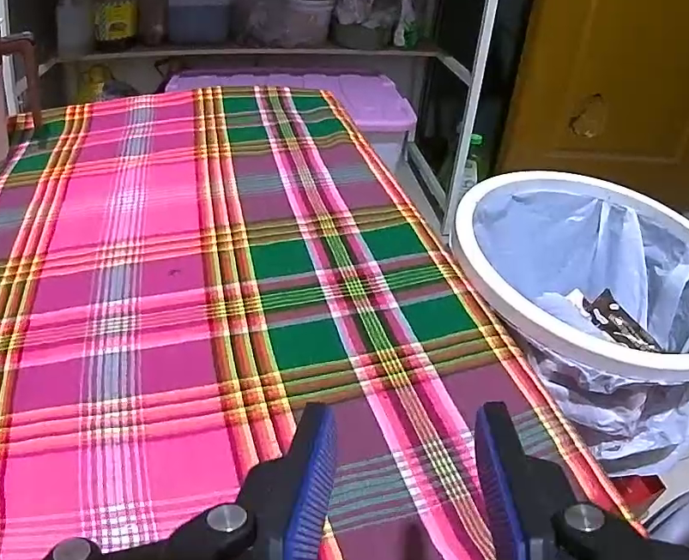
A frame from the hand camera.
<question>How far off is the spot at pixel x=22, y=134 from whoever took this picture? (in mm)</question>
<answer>469 mm</answer>
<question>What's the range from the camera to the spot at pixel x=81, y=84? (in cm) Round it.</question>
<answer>123 cm</answer>
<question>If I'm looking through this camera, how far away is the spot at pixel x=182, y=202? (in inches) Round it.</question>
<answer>15 in</answer>
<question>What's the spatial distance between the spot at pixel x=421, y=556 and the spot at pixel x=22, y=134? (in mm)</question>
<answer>536 mm</answer>
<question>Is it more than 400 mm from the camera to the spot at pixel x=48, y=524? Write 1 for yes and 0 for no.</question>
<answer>0</answer>
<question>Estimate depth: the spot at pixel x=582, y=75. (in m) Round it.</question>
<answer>1.12 m</answer>
